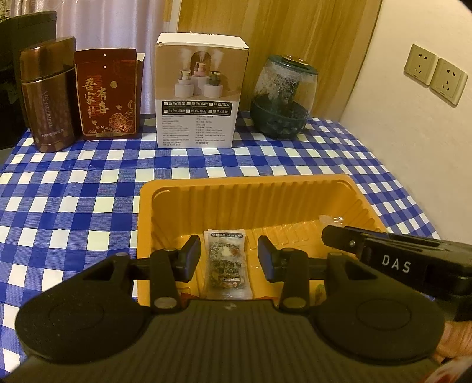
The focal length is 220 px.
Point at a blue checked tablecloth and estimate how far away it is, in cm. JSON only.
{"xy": [73, 191], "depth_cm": 25.9}
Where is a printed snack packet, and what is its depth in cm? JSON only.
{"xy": [226, 265], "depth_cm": 21.1}
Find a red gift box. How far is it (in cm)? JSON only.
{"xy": [108, 94], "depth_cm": 29.9}
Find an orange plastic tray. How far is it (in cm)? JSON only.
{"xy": [251, 180], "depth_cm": 24.7}
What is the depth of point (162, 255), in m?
0.092
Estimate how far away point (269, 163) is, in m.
0.388
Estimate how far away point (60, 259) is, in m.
0.187
